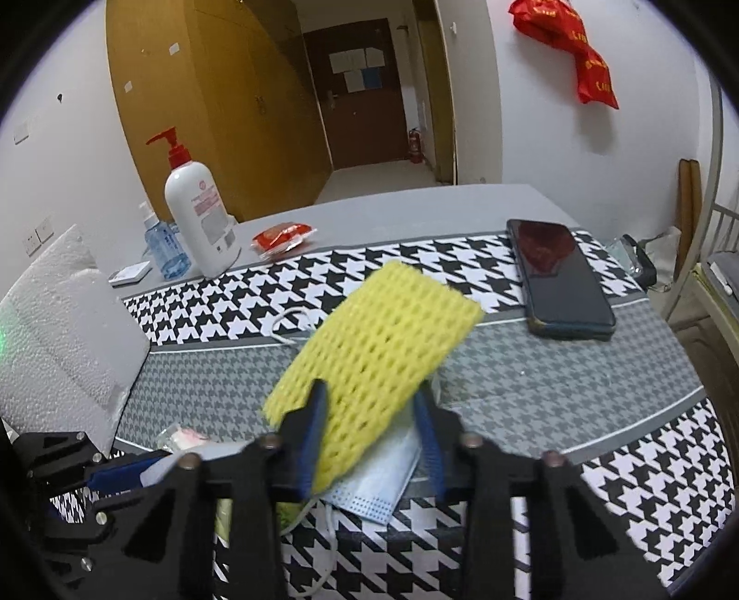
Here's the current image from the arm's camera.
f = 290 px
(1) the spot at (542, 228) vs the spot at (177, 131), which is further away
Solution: spot at (177, 131)
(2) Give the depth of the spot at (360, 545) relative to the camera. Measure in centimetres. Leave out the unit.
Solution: 10.4
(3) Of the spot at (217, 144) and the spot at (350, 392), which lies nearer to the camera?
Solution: spot at (350, 392)
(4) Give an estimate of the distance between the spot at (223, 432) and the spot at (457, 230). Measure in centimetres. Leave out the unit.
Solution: 29.4
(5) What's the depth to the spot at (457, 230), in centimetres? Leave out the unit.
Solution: 29.6
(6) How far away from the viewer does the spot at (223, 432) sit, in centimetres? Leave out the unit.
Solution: 16.2
